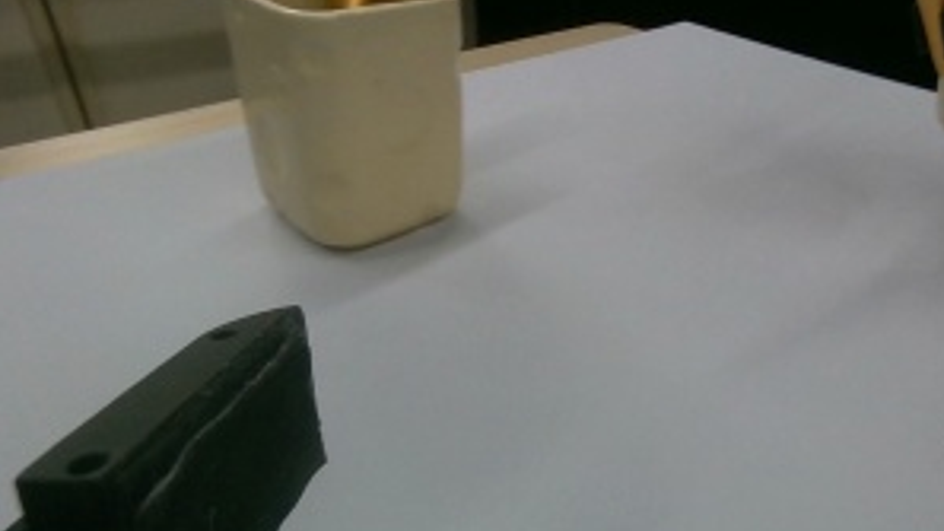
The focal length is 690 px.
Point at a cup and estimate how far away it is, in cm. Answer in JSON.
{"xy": [348, 71], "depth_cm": 27.0}
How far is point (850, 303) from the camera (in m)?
0.316
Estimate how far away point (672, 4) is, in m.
1.311
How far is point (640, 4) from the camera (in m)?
1.376
